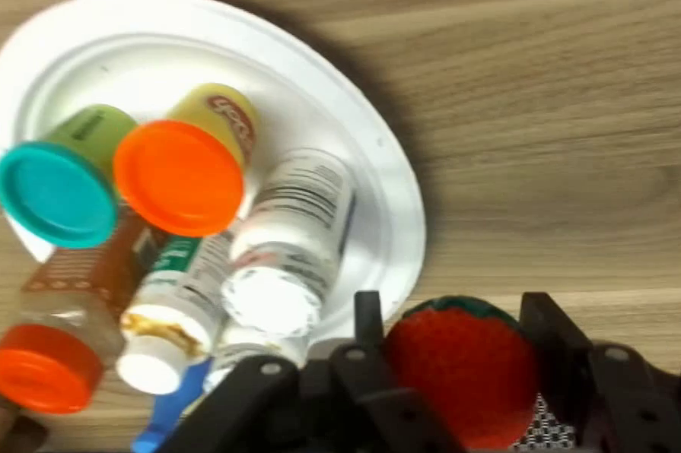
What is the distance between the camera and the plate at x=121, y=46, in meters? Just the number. 0.233
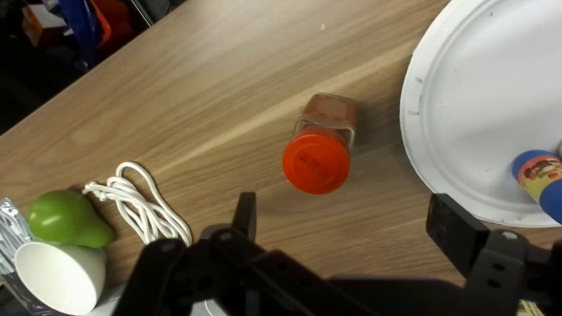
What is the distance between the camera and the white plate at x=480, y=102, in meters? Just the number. 0.264
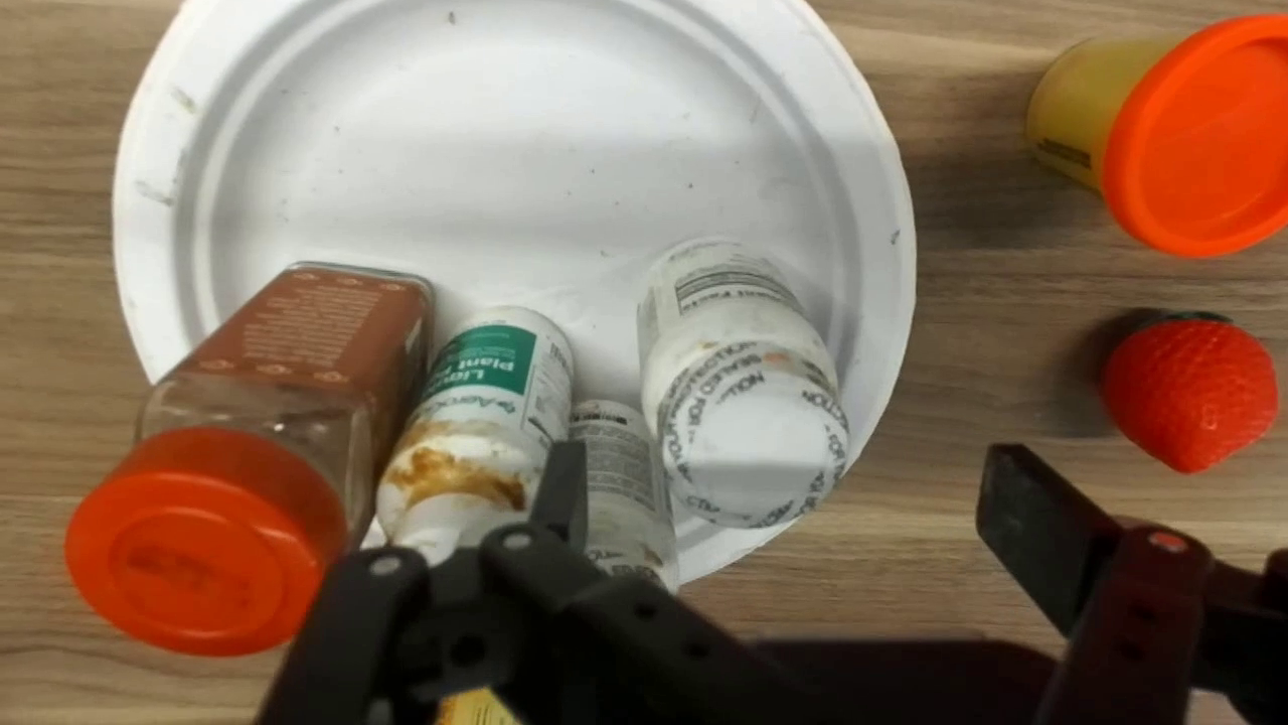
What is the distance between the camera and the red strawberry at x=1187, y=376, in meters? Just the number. 0.211
